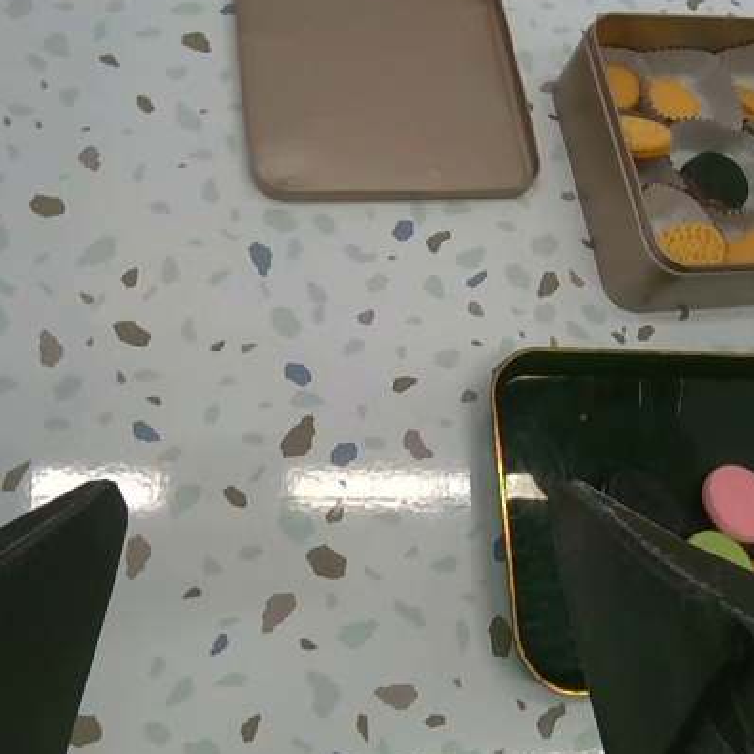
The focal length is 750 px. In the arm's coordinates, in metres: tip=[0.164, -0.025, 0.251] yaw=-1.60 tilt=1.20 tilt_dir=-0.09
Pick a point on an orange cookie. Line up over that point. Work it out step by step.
Orange cookie: pixel (693, 243)
Going straight down, the gripper lands at: (275, 587)
Offset right in the image ≈ 0.246 m
Offset up in the image ≈ 0.204 m
Image right, in the arm's axes = (cos(yaw), sin(yaw)) = (cos(-1.60), sin(-1.60)) = (-0.029, -1.000)
Image up, in the arm's axes = (-sin(yaw), cos(yaw)) = (1.000, -0.029)
Move = offset right * image right + offset up * image up = 0.246 * (-0.029, -1.000) + 0.204 * (1.000, -0.029) = (0.197, -0.252) m
New position = tip + move = (0.164, -0.025) + (0.197, -0.252) = (0.361, -0.277) m
Length of the move = sqrt(0.197^2 + (-0.252)^2) = 0.320 m
Lined up to begin with (within 0.02 m)? 0.320 >= 0.02, so no
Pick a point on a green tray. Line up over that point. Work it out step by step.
Green tray: pixel (583, 415)
Going straight down, the gripper lands at: (275, 587)
Offset right in the image ≈ 0.173 m
Offset up in the image ≈ 0.098 m
Image right, in the arm's axes = (cos(yaw), sin(yaw)) = (cos(-1.60), sin(-1.60)) = (-0.029, -1.000)
Image up, in the arm's axes = (-sin(yaw), cos(yaw)) = (1.000, -0.029)
Move = offset right * image right + offset up * image up = 0.173 * (-0.029, -1.000) + 0.098 * (1.000, -0.029) = (0.093, -0.176) m
New position = tip + move = (0.164, -0.025) + (0.093, -0.176) = (0.257, -0.201) m
Length of the move = sqrt(0.093^2 + (-0.176)^2) = 0.199 m
Lined up to begin with (within 0.02 m)? 0.199 >= 0.02, so no
